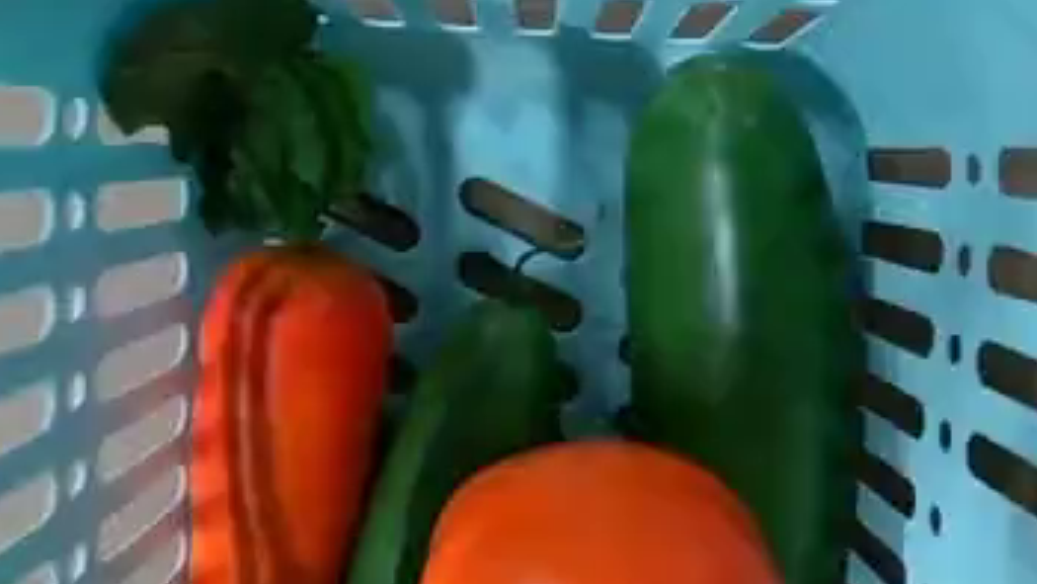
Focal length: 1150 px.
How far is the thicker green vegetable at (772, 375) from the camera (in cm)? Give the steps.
Actual span ~ 5.1 cm
Endpoints: (629, 375), (857, 375)
Apparent span = 857 - 629 = 228 px
Distance from the camera = focal length * actual span / apparent span = 1150 * 5.1 / 228 = 25.7 cm
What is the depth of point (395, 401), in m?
0.28
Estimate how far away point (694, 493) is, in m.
0.21
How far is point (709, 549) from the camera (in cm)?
20.5
